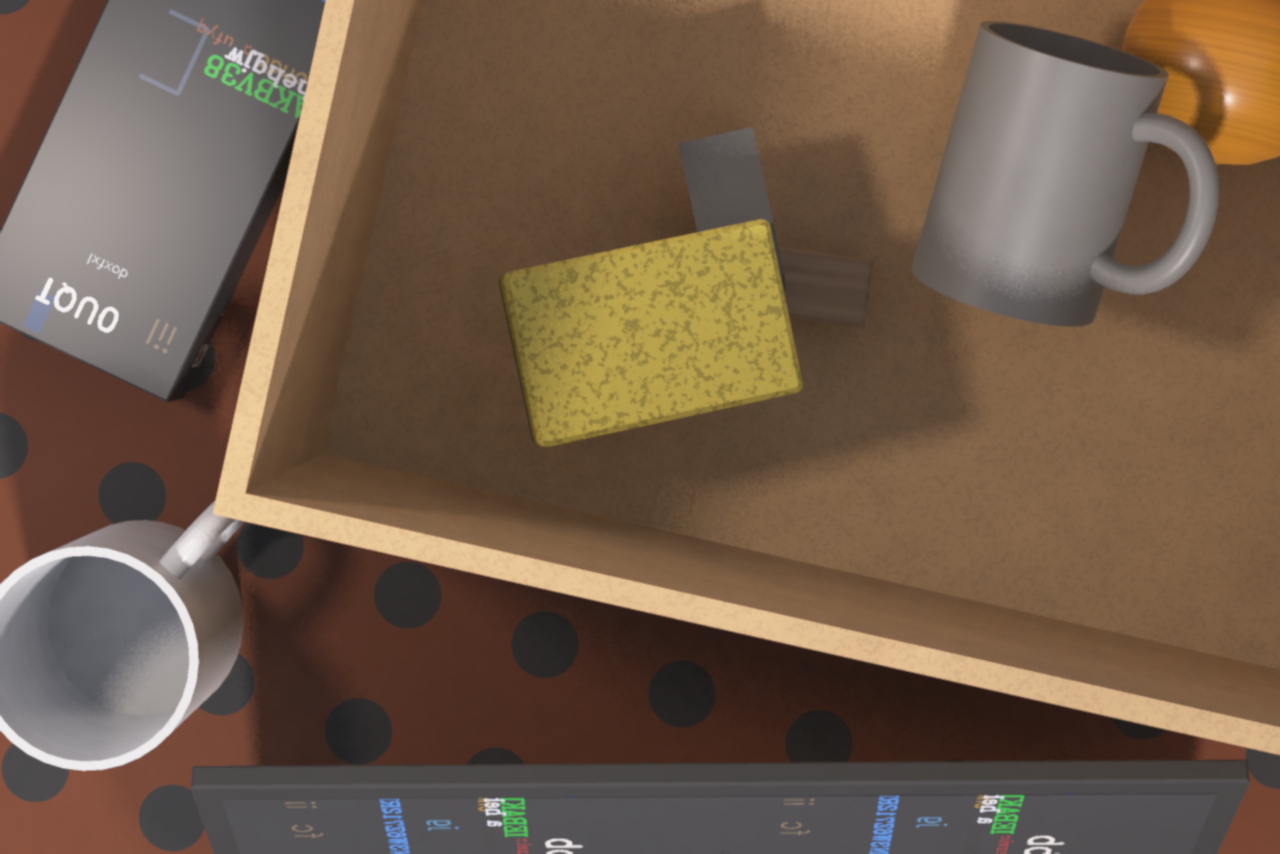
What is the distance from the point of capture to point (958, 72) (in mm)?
1092

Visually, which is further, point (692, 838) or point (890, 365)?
point (890, 365)

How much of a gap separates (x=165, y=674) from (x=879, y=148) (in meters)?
0.335

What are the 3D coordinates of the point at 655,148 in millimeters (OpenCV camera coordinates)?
(6, -105, 1093)

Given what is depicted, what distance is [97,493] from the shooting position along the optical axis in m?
1.102

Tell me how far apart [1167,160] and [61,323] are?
41.5 cm

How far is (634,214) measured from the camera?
109.4 cm

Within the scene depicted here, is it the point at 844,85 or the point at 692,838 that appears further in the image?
the point at 844,85

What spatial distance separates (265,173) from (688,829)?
29.0 centimetres

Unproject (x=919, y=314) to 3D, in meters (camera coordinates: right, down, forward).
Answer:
(0.105, -0.042, 1.096)

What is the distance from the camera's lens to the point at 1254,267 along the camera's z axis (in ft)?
3.593

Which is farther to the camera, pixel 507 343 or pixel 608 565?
pixel 507 343

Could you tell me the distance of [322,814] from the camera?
0.939 m

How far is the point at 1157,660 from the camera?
3.352 feet

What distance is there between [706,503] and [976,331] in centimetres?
12.1

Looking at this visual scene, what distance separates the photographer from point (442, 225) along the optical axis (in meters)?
1.094

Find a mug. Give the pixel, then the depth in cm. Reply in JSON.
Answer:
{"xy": [1054, 178], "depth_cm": 99.5}

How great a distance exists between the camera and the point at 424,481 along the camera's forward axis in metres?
1.075
